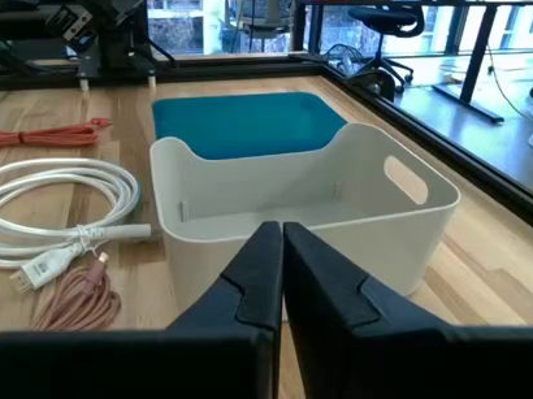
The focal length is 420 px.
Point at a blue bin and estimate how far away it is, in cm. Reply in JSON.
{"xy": [233, 126], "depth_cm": 47.9}
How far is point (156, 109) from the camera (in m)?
0.440
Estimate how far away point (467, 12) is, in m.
4.027
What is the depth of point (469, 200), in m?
0.416
